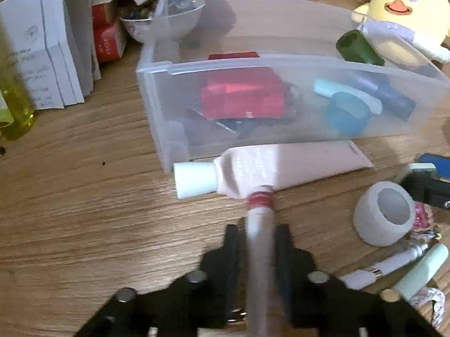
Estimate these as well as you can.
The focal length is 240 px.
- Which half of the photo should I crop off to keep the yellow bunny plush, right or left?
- left
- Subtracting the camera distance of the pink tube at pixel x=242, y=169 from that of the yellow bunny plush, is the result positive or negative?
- positive
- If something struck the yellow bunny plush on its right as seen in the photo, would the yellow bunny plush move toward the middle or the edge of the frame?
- the middle
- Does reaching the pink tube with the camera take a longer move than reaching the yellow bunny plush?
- no
